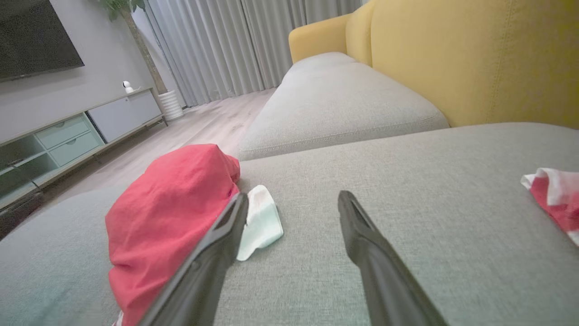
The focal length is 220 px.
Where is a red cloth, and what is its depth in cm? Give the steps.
Position in the image: (163, 213)
Endpoints: (110, 283), (216, 146)
Apparent span = sqrt((216 - 110)^2 + (283 - 146)^2) = 173 px
Real span ≈ 15.0 cm
Depth = focal length * real span / apparent span = 220 * 15.0 / 173 = 19.1 cm
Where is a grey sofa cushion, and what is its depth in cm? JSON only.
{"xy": [336, 104], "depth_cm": 62.7}
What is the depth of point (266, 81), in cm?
350.6
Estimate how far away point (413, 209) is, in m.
0.215
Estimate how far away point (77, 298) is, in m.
0.217
